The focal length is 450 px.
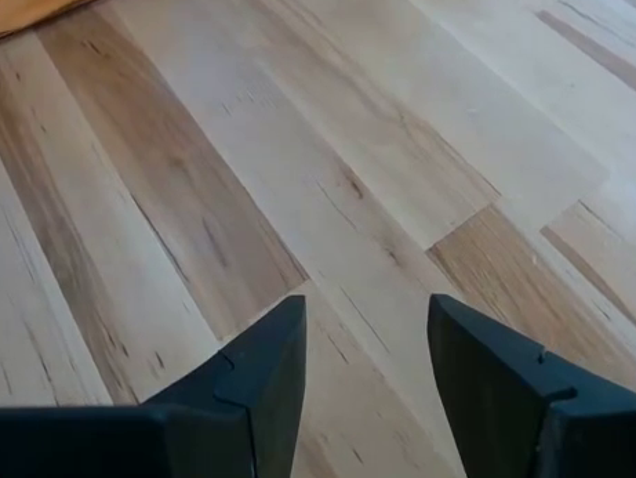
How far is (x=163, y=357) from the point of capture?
6.96 inches

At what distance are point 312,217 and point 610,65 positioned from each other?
168mm

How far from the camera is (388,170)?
203 millimetres

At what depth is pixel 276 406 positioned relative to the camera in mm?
72

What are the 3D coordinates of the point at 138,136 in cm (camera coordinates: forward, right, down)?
(22.3, -8.8, -5.1)

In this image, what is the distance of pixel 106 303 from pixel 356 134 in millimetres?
133

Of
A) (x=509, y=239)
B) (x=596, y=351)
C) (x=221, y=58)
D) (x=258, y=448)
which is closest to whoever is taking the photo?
(x=258, y=448)

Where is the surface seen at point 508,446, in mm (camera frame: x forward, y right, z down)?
(68, 29, 32)

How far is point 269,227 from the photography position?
0.20 m

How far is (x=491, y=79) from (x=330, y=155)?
9.1 cm

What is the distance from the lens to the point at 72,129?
0.23 meters

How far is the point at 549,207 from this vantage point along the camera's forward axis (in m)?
0.19

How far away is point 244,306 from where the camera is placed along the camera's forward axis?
0.18 meters

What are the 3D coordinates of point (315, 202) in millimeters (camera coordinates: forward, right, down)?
(199, -1, -16)

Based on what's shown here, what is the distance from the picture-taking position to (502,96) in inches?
8.45

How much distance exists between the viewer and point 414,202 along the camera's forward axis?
0.641ft

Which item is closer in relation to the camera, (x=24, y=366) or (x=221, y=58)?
(x=24, y=366)

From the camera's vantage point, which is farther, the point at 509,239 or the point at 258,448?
the point at 509,239

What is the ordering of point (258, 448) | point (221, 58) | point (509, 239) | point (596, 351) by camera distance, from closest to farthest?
point (258, 448)
point (596, 351)
point (509, 239)
point (221, 58)

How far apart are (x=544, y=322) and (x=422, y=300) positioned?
0.153 feet

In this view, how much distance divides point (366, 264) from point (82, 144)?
0.15m
